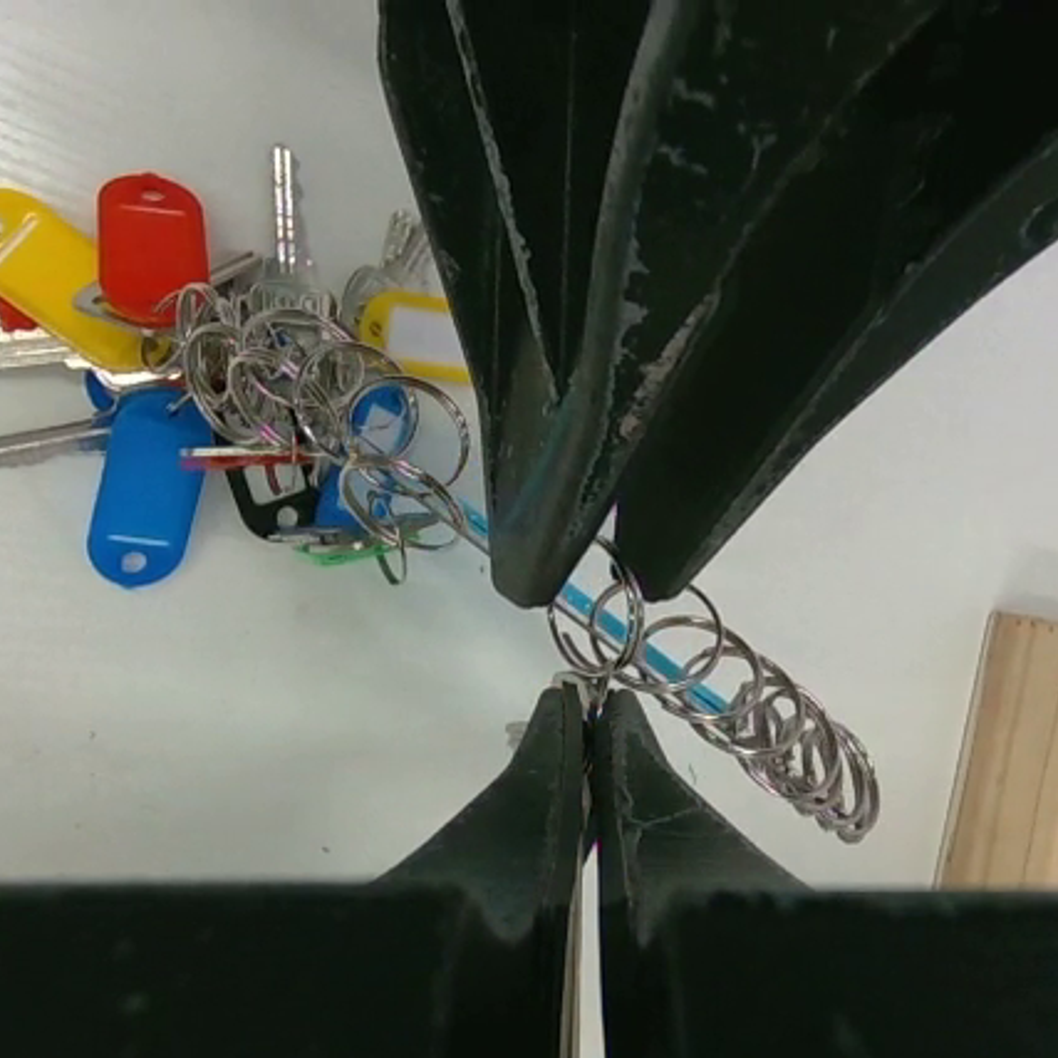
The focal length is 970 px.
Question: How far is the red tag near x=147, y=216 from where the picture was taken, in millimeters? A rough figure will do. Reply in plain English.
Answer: The camera is 210 millimeters from the red tag near x=147, y=216.

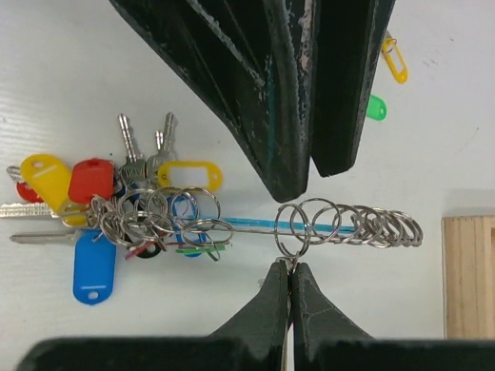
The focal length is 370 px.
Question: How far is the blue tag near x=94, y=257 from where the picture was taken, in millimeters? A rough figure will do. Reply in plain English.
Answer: The camera is 222 millimeters from the blue tag near x=94, y=257.

